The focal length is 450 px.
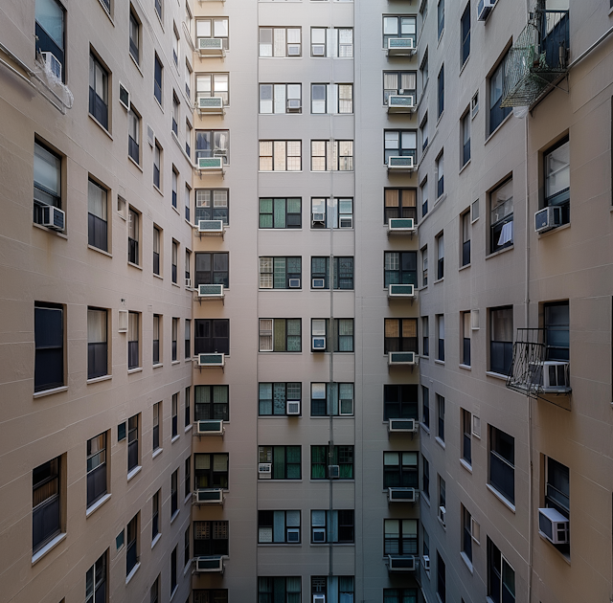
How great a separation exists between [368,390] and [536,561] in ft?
35.3

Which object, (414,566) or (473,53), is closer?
(473,53)

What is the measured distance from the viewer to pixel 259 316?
63.2ft

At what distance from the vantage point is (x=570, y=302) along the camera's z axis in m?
7.48

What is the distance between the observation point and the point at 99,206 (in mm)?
10281

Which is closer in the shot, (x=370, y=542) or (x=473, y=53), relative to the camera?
(x=473, y=53)

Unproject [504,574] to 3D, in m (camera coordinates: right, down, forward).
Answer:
(4.50, 6.22, 10.27)

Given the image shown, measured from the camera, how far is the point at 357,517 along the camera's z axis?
1855 centimetres

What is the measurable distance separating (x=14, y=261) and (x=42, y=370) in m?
2.04

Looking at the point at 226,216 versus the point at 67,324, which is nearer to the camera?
the point at 67,324

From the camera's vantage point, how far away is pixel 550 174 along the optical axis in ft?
27.7

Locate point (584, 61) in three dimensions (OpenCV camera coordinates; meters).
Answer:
(4.33, -3.73, 7.03)

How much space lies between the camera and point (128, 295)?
11773 millimetres

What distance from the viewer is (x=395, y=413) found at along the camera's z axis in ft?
62.6

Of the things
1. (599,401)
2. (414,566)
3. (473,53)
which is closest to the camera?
(599,401)

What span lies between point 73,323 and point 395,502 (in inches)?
590

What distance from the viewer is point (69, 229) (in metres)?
8.62

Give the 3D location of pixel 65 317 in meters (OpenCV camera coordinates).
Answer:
(-4.56, 0.30, 8.55)

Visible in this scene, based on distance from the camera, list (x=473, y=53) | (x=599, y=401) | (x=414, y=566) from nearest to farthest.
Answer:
(x=599, y=401) → (x=473, y=53) → (x=414, y=566)

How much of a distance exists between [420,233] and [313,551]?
13875mm

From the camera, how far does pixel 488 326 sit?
11.2 metres

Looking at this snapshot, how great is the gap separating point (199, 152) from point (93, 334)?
11787mm

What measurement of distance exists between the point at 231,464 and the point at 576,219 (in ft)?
51.3
